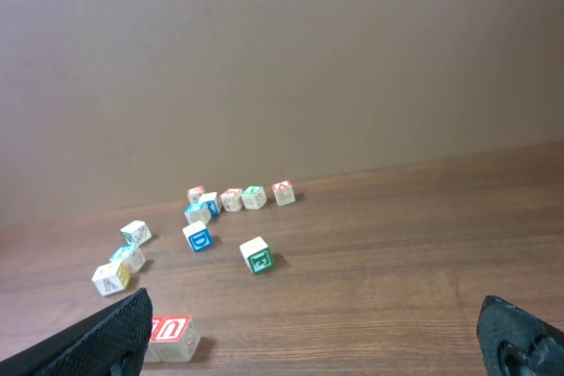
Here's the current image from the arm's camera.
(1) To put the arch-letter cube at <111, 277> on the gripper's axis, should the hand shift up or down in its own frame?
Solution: down
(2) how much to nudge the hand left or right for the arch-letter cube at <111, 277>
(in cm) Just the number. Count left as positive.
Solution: +26.7
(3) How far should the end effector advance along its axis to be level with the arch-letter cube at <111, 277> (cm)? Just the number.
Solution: 27.5
